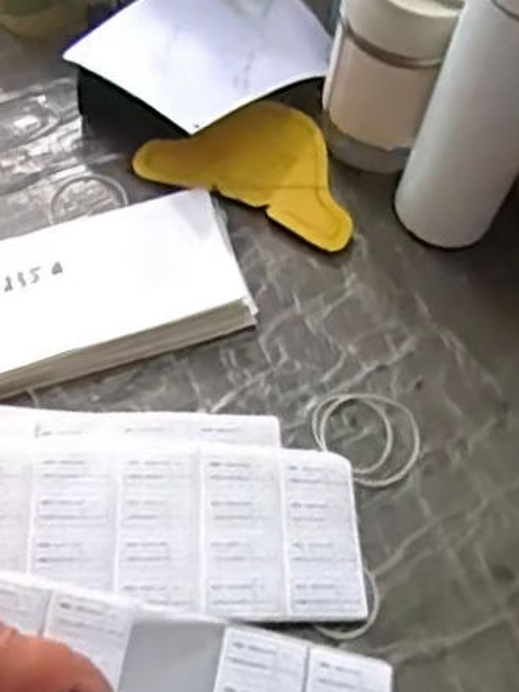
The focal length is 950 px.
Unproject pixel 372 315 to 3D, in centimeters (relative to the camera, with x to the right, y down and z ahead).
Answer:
(6.9, -2.0, 58.8)

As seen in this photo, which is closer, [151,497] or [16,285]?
[151,497]

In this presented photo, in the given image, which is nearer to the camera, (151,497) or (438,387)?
(151,497)

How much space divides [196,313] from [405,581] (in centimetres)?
18.0

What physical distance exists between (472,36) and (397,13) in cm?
5.6

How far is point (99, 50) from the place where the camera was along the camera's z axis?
1.924 ft

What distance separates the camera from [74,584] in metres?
0.485

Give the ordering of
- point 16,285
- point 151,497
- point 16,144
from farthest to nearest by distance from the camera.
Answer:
point 16,144 → point 16,285 → point 151,497

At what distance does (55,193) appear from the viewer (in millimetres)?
609

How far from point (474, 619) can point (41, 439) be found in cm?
24.0

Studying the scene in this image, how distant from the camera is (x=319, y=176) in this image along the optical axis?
2.023 feet

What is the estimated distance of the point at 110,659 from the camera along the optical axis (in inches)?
18.80

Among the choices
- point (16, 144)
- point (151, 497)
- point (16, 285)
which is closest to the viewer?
point (151, 497)

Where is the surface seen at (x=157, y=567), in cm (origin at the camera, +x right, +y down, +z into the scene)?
(-5.1, 10.7, 49.0)

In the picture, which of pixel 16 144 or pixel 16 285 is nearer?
pixel 16 285

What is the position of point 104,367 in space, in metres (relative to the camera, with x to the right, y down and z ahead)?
(-0.089, 0.011, 0.553)

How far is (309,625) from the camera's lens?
49.5 cm

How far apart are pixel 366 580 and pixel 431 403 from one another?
0.364 ft

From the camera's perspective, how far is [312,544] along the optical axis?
20.05 inches

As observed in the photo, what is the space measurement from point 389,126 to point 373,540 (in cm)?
25.1

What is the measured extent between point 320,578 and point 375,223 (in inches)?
9.07

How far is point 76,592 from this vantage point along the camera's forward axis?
48.4 cm

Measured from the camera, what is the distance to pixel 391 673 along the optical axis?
0.496 meters
